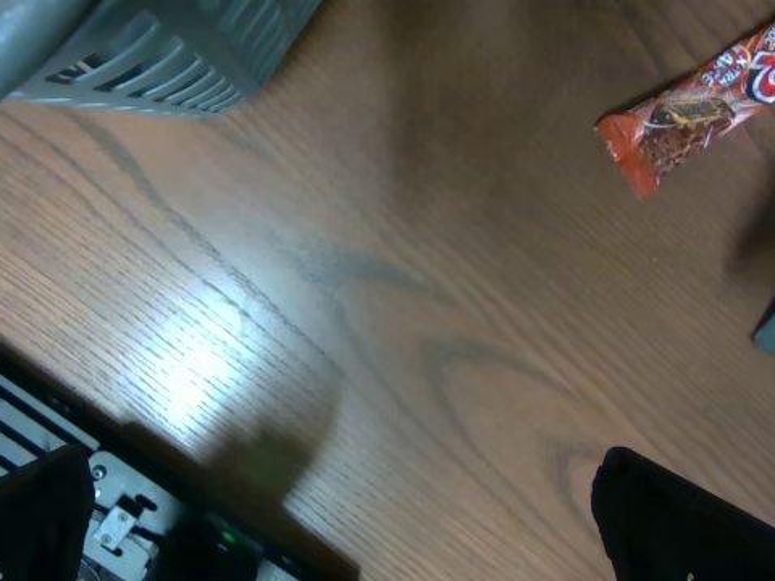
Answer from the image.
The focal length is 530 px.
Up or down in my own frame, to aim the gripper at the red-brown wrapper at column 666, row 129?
up
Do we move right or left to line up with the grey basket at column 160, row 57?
left
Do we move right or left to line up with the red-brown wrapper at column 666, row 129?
right
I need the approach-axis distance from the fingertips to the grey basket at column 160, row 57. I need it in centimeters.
8.4
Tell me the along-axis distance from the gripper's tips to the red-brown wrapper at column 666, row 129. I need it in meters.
0.245
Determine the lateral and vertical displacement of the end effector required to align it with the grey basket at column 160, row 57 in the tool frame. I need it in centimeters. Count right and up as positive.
-4.8, 6.7
